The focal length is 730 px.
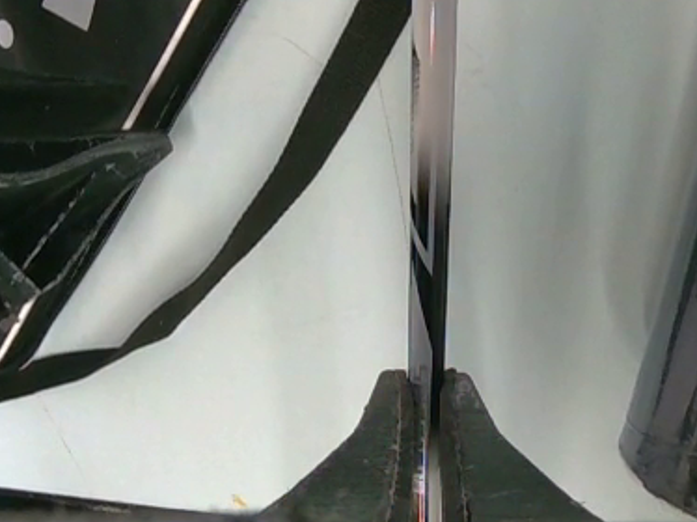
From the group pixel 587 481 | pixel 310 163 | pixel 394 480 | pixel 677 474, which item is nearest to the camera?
pixel 394 480

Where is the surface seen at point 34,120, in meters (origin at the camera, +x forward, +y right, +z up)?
(0.286, -0.115, 0.052)

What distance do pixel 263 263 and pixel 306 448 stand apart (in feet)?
0.306

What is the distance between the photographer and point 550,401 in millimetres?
286

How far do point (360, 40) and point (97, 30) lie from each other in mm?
132

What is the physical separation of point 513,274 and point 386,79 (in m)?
0.091

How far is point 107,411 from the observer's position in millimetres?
427

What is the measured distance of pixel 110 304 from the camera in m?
0.399

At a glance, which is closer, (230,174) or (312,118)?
(312,118)

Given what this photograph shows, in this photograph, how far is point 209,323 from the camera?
1.212 feet

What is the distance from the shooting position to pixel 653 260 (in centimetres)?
25.2

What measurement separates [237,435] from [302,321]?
0.082 metres

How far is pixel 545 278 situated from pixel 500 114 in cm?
6.4

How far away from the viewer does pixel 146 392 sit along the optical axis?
40.6cm

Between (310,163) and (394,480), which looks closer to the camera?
(394,480)

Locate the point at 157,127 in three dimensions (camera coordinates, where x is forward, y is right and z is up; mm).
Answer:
(345, -86, 61)

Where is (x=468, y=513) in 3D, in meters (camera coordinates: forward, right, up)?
(0.076, 0.013, -0.027)

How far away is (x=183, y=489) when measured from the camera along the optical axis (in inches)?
16.23

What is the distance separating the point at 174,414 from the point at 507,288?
20.7 cm

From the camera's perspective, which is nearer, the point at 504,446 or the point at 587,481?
the point at 504,446

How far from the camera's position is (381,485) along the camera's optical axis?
0.283 ft

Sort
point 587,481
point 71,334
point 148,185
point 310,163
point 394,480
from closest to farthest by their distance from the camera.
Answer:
point 394,480
point 587,481
point 310,163
point 148,185
point 71,334

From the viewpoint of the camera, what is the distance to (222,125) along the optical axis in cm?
33.5
